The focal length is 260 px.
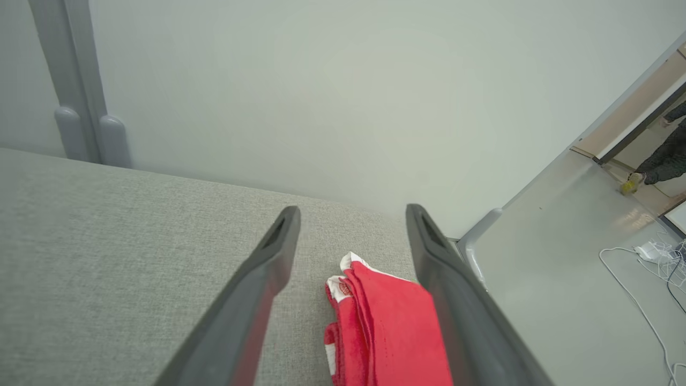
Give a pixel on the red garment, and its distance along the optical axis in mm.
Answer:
[386, 321], 191 mm

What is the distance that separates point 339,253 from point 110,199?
21.3 centimetres

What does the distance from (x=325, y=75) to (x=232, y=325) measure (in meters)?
0.474

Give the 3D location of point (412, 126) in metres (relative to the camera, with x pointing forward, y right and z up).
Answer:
(0.574, 0.152, 0.142)

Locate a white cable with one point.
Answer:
(649, 249)

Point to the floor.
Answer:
(547,279)

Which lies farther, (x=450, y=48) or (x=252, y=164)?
(x=252, y=164)

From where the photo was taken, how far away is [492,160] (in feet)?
2.227

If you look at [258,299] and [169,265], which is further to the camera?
[169,265]

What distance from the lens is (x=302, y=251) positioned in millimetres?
262

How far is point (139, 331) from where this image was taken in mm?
165

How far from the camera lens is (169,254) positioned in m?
0.208

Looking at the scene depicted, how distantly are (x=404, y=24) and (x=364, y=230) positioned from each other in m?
0.348

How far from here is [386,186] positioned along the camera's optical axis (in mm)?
693

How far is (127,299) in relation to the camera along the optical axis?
174 millimetres

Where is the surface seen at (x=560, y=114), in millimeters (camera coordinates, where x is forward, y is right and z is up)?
(604, 509, 179)

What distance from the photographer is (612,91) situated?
0.568 metres

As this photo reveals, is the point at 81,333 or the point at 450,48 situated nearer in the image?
the point at 81,333

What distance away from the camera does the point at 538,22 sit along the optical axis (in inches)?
17.84

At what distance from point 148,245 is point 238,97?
344mm
